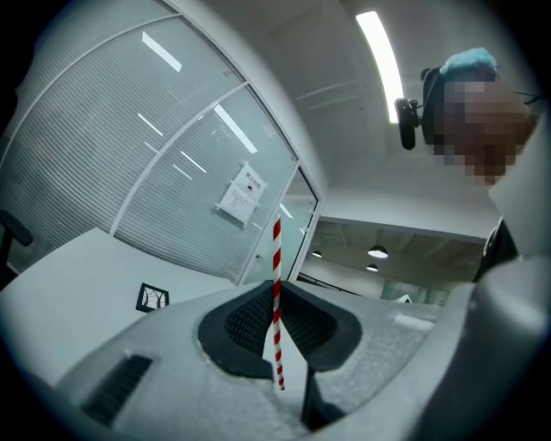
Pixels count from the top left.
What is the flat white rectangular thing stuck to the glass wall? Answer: It is a sheet of paper with printing on it, like a posted notice.
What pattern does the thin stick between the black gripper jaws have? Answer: It has red and white stripes.
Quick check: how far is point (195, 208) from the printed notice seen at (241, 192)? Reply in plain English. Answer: 0.41 m or so.
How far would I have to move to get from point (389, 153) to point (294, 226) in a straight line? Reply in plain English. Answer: Estimated: 2.33 m.
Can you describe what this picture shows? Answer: A wide-angle view from a gripper shows its black jaws with a thin striped straw-like stick between them, in an office-like room with glass partitions, ceiling lights and a person with a blurred face at the upper right.
